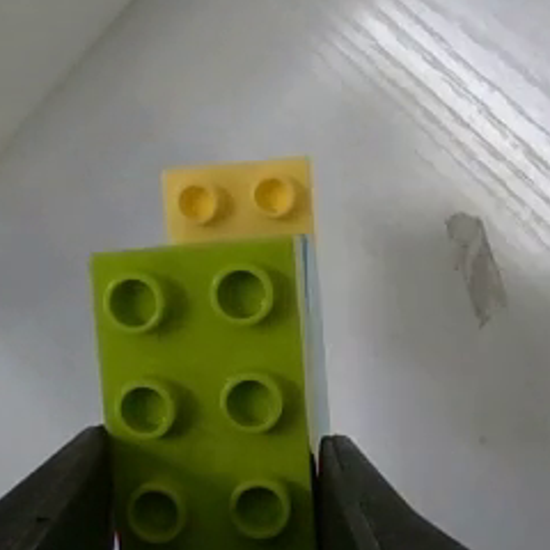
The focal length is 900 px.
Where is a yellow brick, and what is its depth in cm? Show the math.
Pixel: (239, 202)
Opposite edges: (166, 207), (312, 193)
Apparent size = √((312 - 166)² + (207 - 193)²) = 147 px
Real size ≈ 2.4 cm
Distance from the camera = focal length · real size / apparent size = 900 · 2.4 / 147 = 14.7 cm
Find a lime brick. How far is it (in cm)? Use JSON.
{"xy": [209, 367], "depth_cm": 13.6}
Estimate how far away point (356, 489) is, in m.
0.114
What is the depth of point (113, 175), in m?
0.310
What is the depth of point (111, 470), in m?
0.136
